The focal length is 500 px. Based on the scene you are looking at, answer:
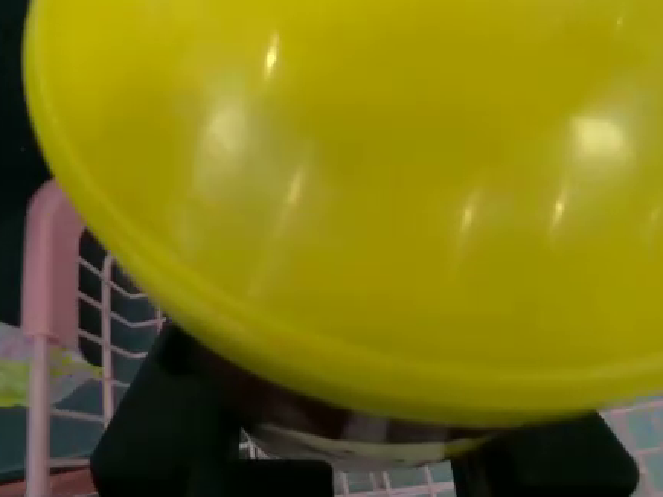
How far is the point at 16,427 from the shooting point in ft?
1.312

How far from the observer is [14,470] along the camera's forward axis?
390 mm

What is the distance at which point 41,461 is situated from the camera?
0.191 metres

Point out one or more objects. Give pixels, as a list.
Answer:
- yellow lid (418, 183)

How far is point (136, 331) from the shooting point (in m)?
0.424

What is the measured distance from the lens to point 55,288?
0.731 feet

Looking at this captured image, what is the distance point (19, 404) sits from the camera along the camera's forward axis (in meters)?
0.406
